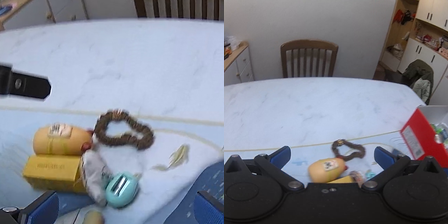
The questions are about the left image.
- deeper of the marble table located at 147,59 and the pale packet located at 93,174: the marble table
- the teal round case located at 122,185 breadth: 35 millimeters
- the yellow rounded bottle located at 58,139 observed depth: 301 millimeters
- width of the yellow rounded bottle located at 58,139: 38 millimeters
